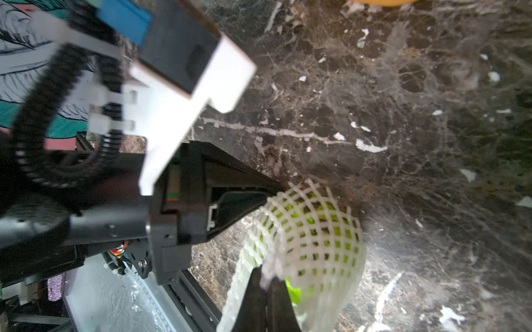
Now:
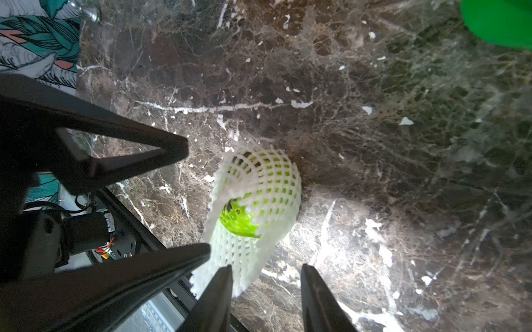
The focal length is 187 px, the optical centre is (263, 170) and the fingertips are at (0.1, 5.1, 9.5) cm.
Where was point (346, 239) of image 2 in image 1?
[410, 320]
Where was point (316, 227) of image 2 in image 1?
[370, 295]
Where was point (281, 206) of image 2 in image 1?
[341, 280]
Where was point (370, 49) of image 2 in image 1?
[488, 95]
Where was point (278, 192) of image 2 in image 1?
[339, 260]
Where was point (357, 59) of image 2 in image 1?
[464, 105]
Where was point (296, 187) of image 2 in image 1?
[359, 254]
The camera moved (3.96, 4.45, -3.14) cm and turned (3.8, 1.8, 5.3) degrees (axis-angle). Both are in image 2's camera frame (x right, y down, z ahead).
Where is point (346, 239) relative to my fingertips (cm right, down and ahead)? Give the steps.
Match in image 1: (410, 320)
Lens distortion: small
Corrected for the turn = (410, 320) rotated by (-3.8, -1.8, -5.3) degrees = (422, 322)
Shift in y = 322 - 239 = 83 px
Pixels from centre = 322 - 170 = 152 px
Depth = (focal length × move down - pixels from centre × move ahead) / shift = (187 × 4.45 - 152 × (-3.14)) / 83 = (832.15 - (-477.28)) / 83 = 1309.43 / 83 = 15.8 cm
Right of the camera ≈ 7.0 cm
Down from the camera ≈ 5.4 cm
Offset = (right, down, depth) - fingertips = (7.0, 5.4, 15.8) - (0.1, 5.1, 9.5) = (6.9, 0.3, 6.3) cm
Between the fingers? no
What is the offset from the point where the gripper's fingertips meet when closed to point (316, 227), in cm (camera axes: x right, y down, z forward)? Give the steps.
Match in image 1: (370, 295)
Lens distortion: small
Corrected for the turn = (370, 295) rotated by (-3.8, -1.8, -5.3) degrees = (379, 300)
Shift in y = 300 - 227 = 73 px
Pixels from centre = 300 - 170 = 130 px
Depth = (focal length × move down - pixels from centre × move ahead) / shift = (187 × 4.45 - 130 × (-3.14)) / 73 = (832.15 - (-408.2)) / 73 = 1240.35 / 73 = 17.0 cm
Right of the camera ≈ 4.8 cm
Down from the camera ≈ 4.8 cm
Offset = (right, down, depth) - fingertips = (4.8, 4.8, 17.0) - (0.1, 5.1, 9.5) = (4.7, -0.3, 7.5) cm
Between the fingers? no
